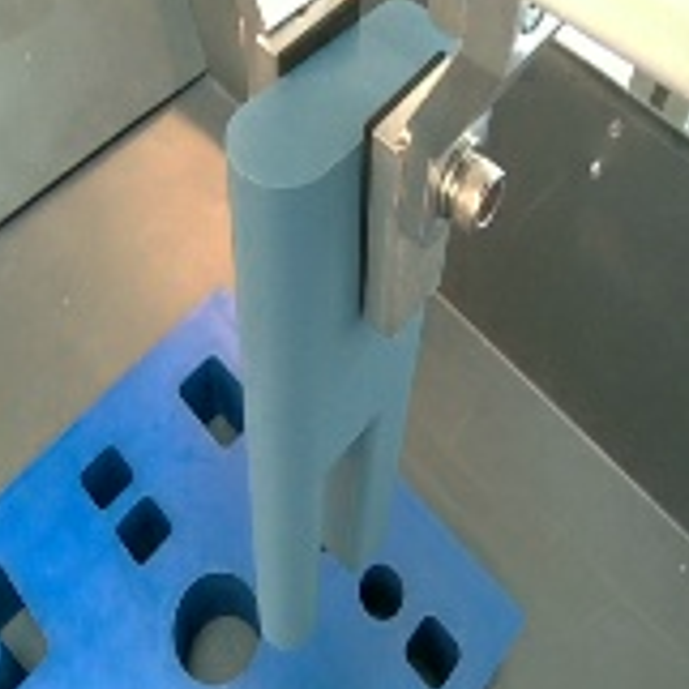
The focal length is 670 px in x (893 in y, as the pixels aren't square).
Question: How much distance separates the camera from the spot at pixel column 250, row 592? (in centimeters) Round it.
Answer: I'd say 34 centimeters.

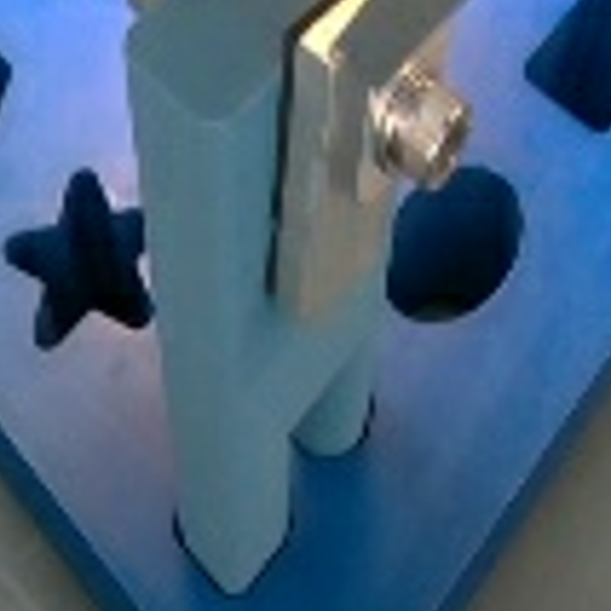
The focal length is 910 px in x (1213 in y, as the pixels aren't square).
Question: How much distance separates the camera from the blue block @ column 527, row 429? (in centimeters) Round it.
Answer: I'd say 23 centimeters.

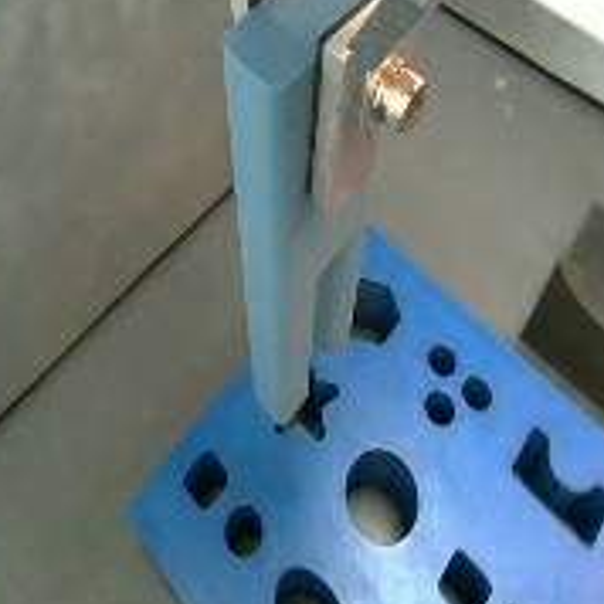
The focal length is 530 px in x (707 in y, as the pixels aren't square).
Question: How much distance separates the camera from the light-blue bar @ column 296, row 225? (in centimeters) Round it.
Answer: I'd say 15 centimeters.

